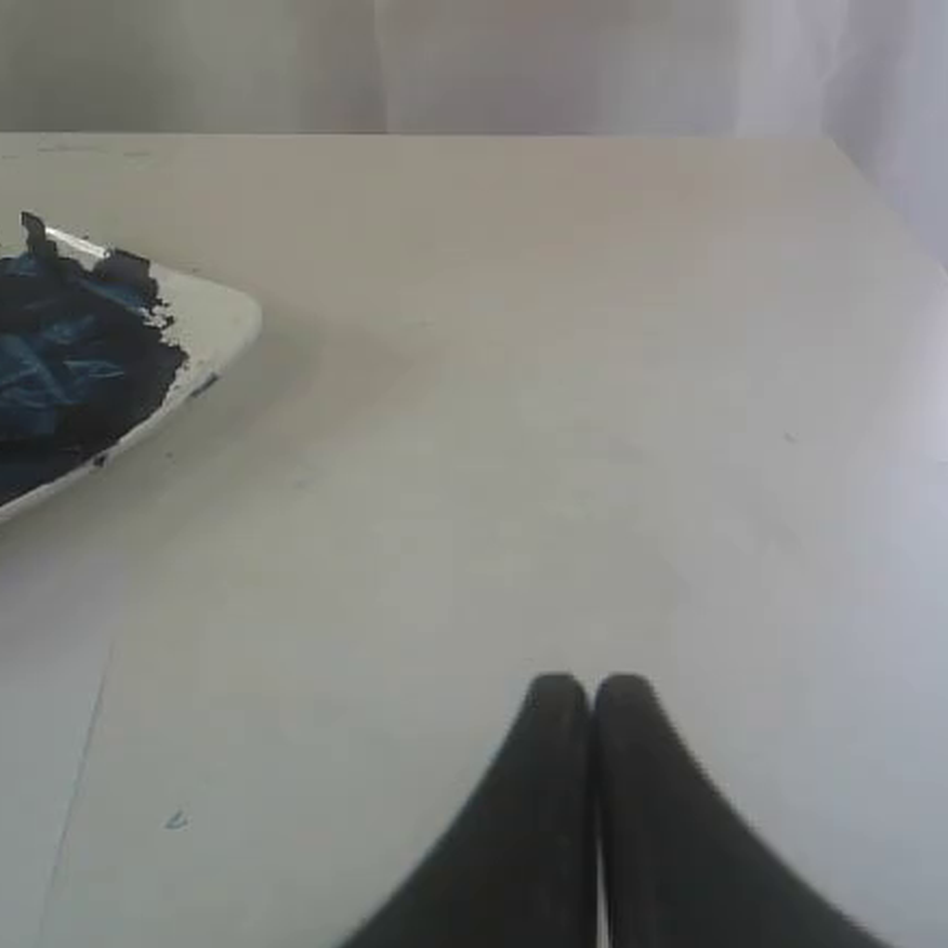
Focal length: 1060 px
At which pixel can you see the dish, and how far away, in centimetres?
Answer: column 208, row 334, 44 centimeters
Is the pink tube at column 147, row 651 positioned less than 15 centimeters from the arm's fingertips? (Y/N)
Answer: I can't see the pink tube here.
